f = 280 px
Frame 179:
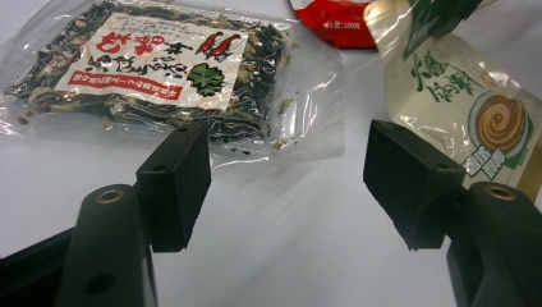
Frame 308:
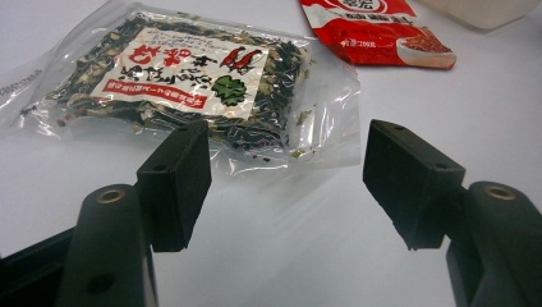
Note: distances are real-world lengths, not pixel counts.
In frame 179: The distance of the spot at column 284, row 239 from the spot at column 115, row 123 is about 0.128 m.
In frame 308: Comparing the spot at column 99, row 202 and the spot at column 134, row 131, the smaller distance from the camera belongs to the spot at column 99, row 202.
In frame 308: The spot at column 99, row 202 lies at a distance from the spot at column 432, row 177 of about 0.088 m.
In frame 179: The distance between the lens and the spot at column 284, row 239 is 0.156 m.
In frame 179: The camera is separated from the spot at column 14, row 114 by 0.176 m.
